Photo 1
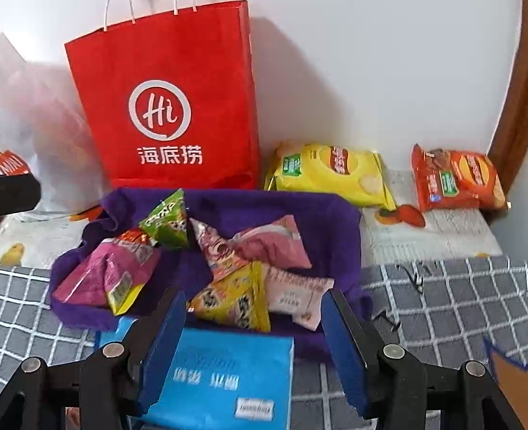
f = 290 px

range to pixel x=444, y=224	38.8 centimeters
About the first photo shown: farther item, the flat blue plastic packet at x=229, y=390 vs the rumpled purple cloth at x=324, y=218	The rumpled purple cloth
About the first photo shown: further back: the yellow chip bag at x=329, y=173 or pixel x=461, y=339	The yellow chip bag at x=329, y=173
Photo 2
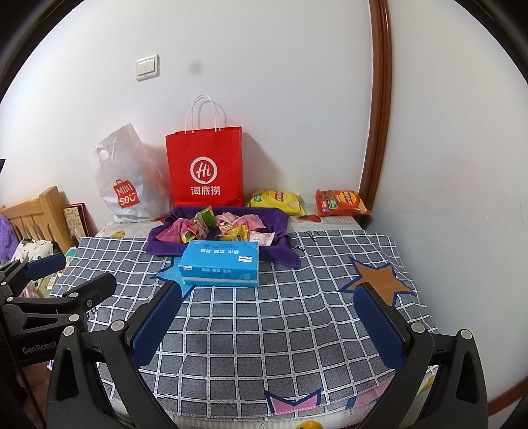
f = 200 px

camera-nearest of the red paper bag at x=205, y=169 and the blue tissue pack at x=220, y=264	The blue tissue pack
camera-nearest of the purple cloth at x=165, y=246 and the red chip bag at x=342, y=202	The purple cloth
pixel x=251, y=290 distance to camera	38.3 centimeters
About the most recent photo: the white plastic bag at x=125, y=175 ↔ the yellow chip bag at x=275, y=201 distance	49.0 centimeters
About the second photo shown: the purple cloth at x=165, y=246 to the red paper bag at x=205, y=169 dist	25.7 centimeters
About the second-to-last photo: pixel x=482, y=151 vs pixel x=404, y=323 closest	Pixel x=404, y=323
